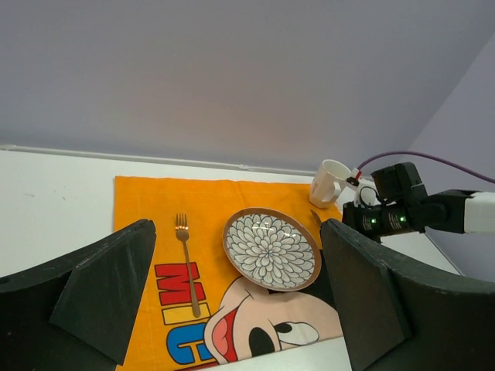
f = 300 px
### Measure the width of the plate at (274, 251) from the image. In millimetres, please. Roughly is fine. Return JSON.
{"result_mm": 202}

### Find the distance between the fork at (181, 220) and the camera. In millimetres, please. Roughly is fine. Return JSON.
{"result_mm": 607}

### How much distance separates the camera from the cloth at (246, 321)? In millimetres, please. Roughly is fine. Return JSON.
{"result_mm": 490}

